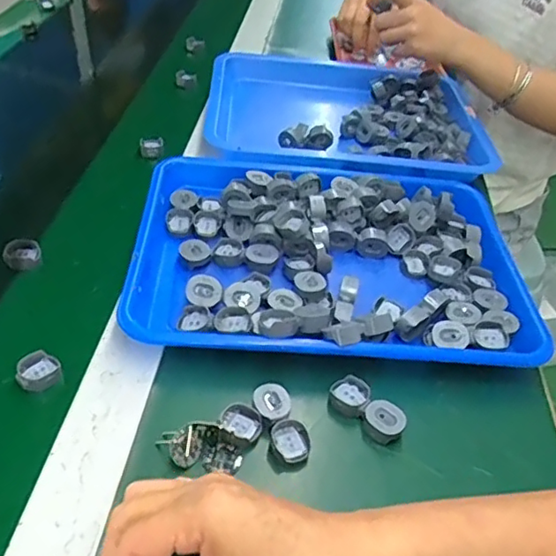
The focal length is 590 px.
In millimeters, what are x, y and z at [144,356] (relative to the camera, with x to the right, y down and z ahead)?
(-98, 58, 434)

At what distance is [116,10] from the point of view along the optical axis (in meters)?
1.95

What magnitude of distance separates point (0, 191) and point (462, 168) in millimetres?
1269

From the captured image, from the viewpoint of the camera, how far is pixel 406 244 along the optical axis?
1.778 feet

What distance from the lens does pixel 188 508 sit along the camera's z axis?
277mm

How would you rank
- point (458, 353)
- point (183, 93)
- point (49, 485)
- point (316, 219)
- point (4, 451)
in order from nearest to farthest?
1. point (49, 485)
2. point (4, 451)
3. point (458, 353)
4. point (316, 219)
5. point (183, 93)

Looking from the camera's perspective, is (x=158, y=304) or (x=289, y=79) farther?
(x=289, y=79)

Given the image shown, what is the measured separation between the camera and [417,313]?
0.47 m

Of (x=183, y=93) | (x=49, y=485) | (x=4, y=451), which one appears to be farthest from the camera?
(x=183, y=93)

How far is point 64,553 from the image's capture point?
330mm

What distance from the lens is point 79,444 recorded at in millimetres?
381

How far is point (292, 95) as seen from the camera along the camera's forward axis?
0.81 m

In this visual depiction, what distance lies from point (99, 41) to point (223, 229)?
1.71 m

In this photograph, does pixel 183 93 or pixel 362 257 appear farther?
pixel 183 93

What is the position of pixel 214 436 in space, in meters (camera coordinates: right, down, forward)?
(-0.042, 0.105, 0.391)

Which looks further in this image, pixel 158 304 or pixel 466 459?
pixel 158 304

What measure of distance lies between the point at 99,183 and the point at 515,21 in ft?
1.84

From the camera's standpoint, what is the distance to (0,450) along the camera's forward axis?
1.297 ft

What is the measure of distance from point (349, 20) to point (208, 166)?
0.43 metres

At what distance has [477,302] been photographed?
1.638 ft

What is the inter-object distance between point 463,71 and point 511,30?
0.09m

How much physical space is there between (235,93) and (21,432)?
0.56 metres

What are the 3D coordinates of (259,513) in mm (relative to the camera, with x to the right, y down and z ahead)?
(-8, 110, 277)
